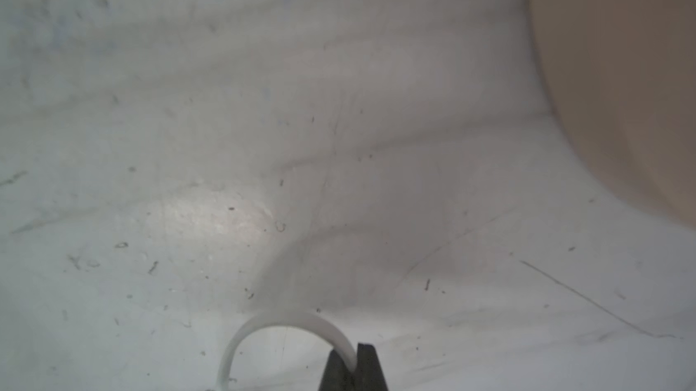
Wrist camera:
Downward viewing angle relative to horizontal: 72 degrees
